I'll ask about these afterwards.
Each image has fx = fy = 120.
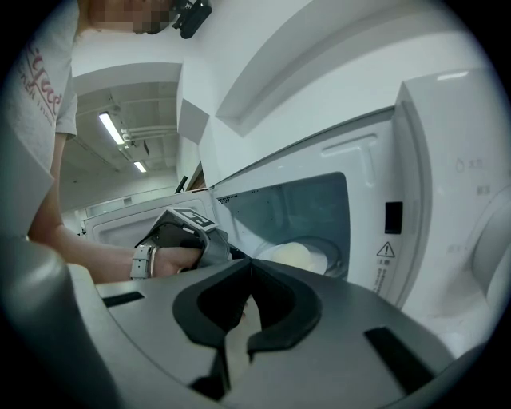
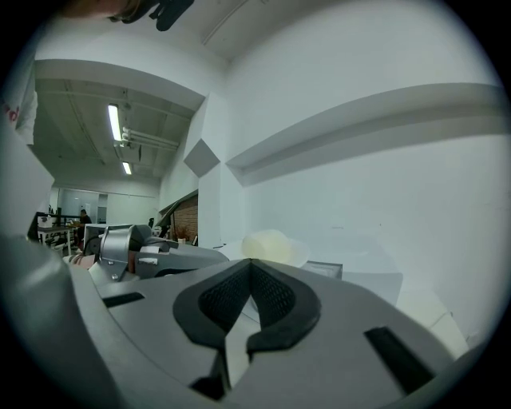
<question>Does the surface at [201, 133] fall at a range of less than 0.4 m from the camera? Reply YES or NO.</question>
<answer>NO</answer>
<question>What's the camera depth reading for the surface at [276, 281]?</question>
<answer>0.073 m</answer>
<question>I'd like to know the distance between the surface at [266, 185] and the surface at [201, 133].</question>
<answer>0.551 m</answer>
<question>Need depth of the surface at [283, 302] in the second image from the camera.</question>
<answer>0.064 m</answer>
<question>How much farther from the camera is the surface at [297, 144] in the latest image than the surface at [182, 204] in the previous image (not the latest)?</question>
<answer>0.342 m</answer>
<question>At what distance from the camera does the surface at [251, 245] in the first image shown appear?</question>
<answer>0.361 m</answer>
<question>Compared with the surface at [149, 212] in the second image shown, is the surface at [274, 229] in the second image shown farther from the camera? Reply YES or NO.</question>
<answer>NO</answer>
